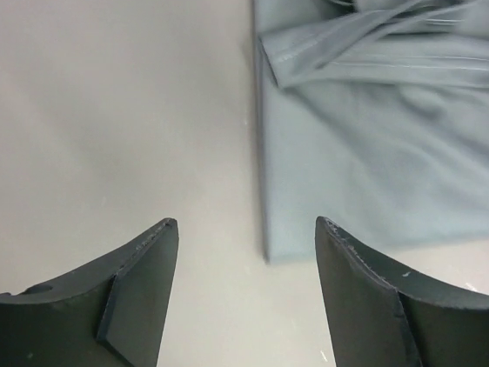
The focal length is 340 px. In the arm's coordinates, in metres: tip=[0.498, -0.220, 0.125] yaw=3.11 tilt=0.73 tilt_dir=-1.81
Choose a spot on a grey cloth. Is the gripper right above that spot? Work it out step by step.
Grey cloth: at (388, 70)
Where the gripper would land: (222, 187)
Offset right in the picture ≈ 0.123 m
Offset up in the picture ≈ 0.083 m
Picture right, in the arm's axes = (cos(yaw), sin(yaw)) = (cos(3.11), sin(3.11)) = (-1.000, 0.032)
Picture up, in the arm's axes = (-sin(yaw), cos(yaw)) = (-0.032, -1.000)
Move = offset right × picture right + offset up × picture up = 0.123 × (-1.000, 0.032) + 0.083 × (-0.032, -1.000) = (-0.126, -0.079) m
New position = tip + move = (0.498, -0.220) + (-0.126, -0.079) = (0.372, -0.299) m
Length of the move = √((-0.126)² + (-0.079)²) = 0.149 m
Lined up (within 0.02 m)? 0.149 ≥ 0.02, so no
